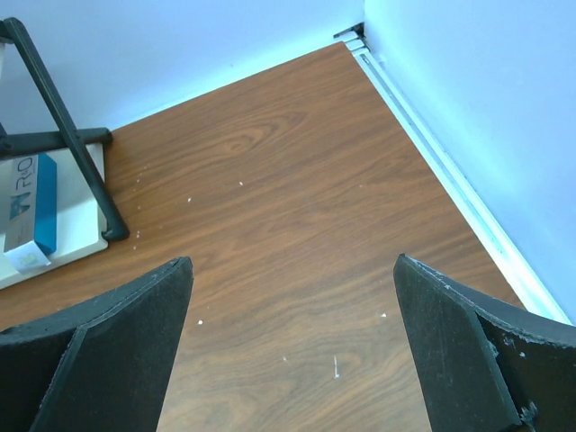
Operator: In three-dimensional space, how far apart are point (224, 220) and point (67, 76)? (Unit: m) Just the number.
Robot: 0.379
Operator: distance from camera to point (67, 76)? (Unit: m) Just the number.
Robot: 0.593
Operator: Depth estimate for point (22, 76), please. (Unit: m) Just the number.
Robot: 0.559
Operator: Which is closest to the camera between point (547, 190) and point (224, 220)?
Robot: point (547, 190)
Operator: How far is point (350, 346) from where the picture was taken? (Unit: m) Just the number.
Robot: 0.412
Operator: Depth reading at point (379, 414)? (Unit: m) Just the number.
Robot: 0.375
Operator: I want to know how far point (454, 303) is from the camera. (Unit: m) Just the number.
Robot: 0.093
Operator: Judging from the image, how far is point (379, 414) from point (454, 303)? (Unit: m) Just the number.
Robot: 0.341
